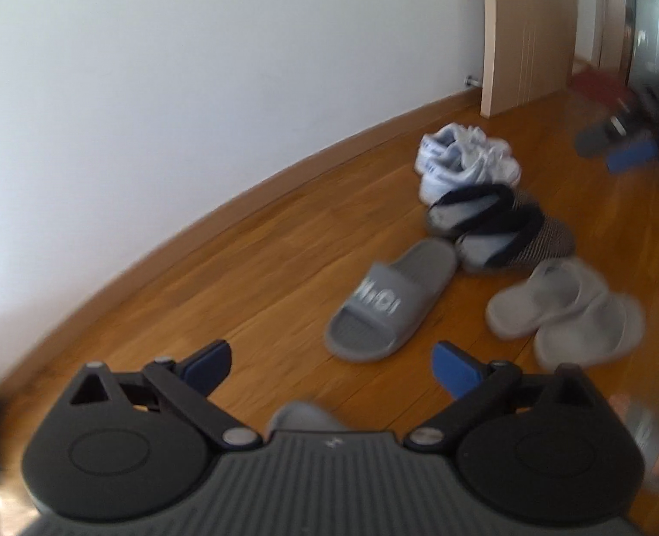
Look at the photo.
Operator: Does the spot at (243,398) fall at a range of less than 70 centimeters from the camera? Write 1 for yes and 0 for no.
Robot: 1
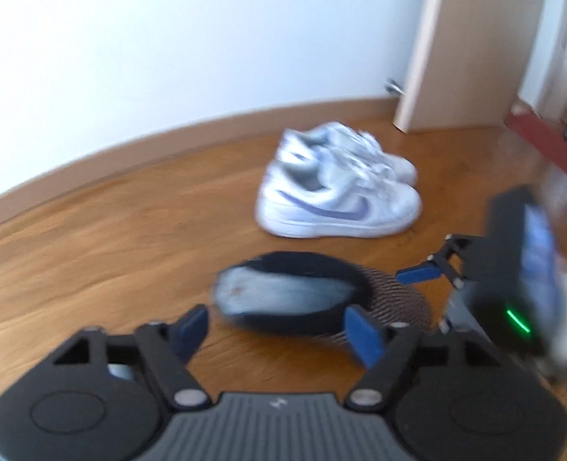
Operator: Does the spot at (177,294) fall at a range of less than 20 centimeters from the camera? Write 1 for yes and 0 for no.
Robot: 0
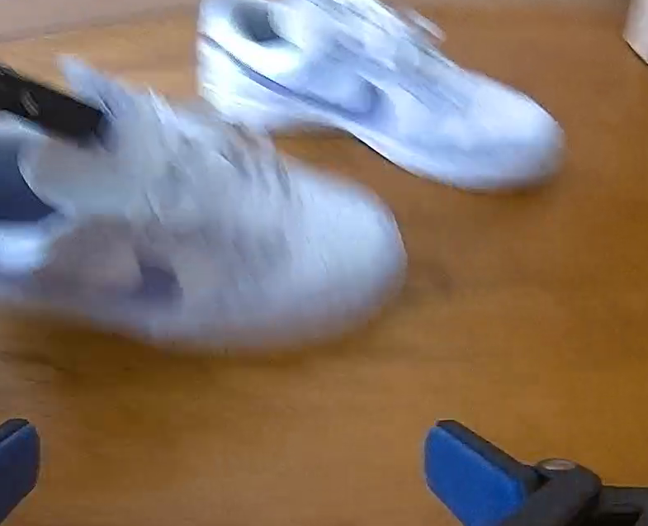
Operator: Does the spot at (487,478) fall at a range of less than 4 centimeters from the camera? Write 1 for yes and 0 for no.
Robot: 0
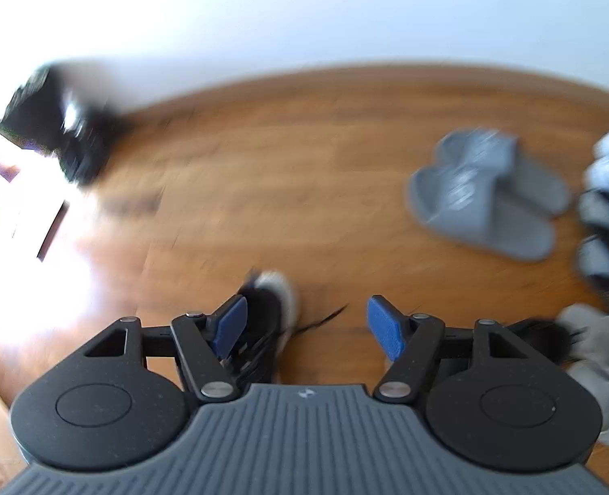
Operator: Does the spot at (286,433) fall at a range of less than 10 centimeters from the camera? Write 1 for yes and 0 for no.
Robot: 1
